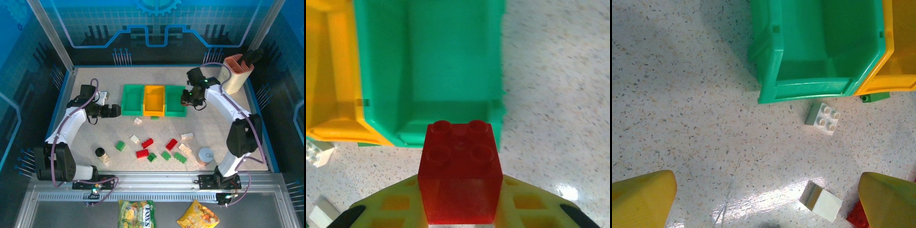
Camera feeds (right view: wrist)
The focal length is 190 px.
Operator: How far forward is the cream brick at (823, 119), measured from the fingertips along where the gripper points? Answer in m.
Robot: 0.134
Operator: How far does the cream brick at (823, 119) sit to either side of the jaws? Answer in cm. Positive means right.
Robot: 7.0
